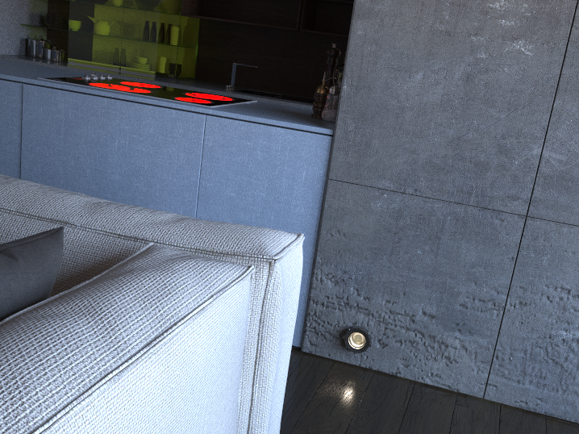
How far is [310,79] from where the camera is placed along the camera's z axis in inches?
219

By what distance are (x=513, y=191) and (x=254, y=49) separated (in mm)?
3656

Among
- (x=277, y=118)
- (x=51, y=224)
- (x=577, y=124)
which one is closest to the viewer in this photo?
(x=51, y=224)

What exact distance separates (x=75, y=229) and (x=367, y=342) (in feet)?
4.04

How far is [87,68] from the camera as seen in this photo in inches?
216

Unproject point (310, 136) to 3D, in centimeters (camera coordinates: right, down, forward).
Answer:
(7, -28, 252)

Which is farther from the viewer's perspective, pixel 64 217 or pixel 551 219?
pixel 551 219

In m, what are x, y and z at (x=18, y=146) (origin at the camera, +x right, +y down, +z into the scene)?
(-1.11, -0.29, 2.90)

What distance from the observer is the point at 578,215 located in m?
2.30

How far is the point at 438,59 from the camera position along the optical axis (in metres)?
2.34

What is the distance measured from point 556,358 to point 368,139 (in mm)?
967

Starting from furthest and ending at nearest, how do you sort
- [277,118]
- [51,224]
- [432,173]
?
[277,118] → [432,173] → [51,224]

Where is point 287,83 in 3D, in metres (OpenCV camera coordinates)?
(-0.02, -1.03, 5.61)

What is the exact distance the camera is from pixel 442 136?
2.38 m

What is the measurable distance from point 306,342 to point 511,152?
999mm

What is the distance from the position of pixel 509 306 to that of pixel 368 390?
0.55 m

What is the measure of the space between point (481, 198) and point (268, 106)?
3.43 ft

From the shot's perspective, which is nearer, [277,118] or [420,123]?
[420,123]

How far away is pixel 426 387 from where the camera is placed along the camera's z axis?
100 inches

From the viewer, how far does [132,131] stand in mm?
2727

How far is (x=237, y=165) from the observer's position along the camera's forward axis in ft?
8.62

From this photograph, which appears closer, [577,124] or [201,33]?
[577,124]

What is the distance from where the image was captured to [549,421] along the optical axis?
242cm
